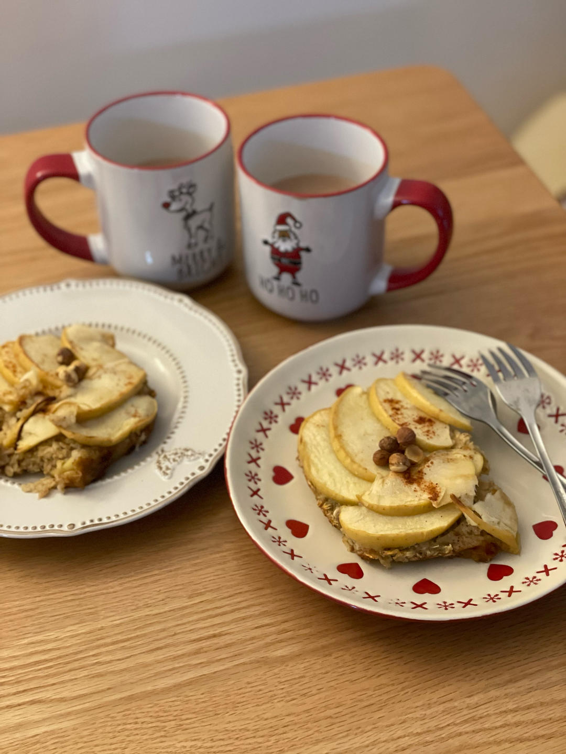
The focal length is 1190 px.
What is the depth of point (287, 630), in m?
0.58
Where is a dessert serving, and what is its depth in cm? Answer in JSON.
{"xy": [404, 476], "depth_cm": 58.9}
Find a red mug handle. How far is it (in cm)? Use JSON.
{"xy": [441, 219], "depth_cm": 68.9}
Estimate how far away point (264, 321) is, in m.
0.74
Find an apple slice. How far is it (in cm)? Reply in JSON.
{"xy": [395, 526], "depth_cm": 57.5}
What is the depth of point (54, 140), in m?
0.89
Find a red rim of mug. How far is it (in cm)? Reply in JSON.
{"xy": [313, 195], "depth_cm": 66.8}
